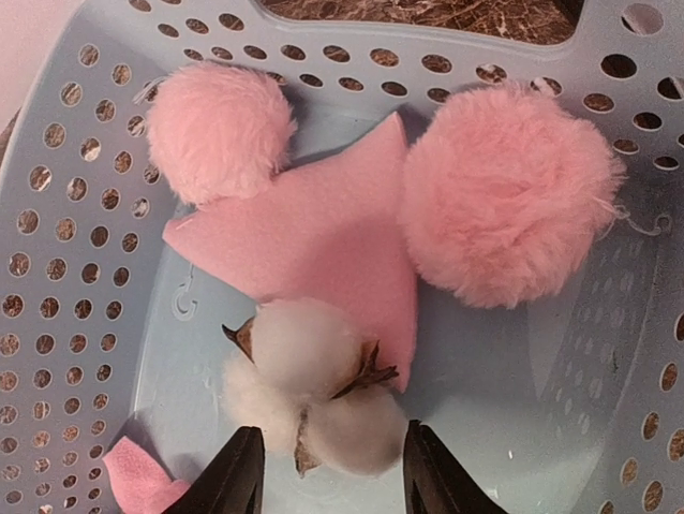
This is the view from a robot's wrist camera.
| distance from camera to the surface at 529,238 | 0.072 m |
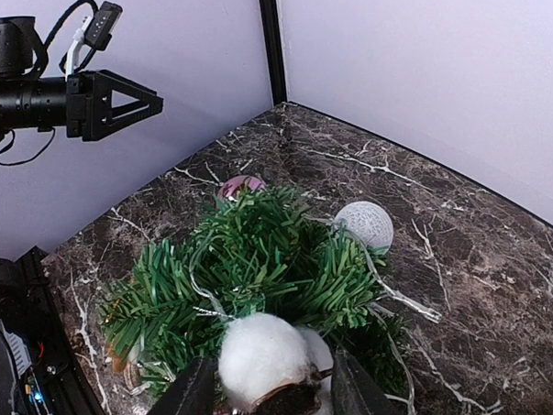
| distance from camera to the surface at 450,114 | 0.520 m |
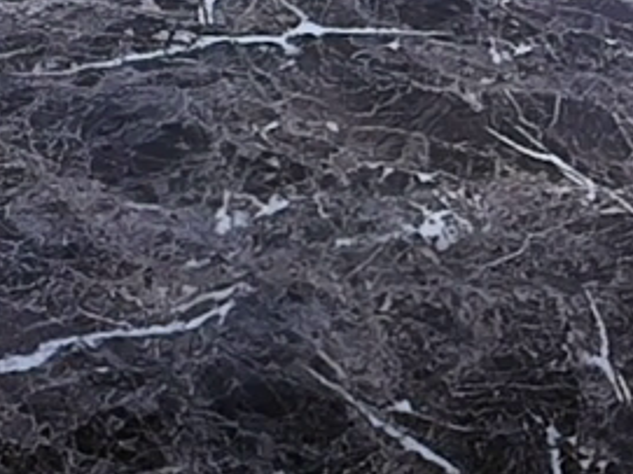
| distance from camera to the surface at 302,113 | 0.462 m |
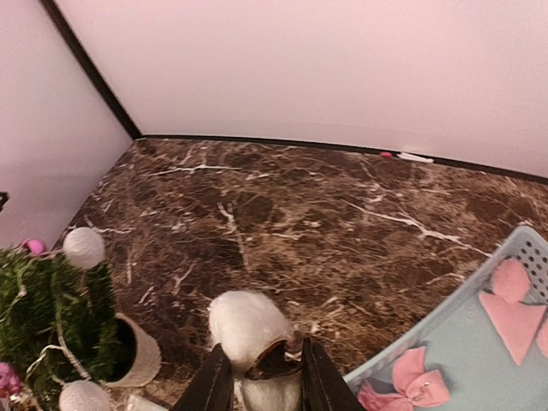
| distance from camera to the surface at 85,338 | 0.234 m |
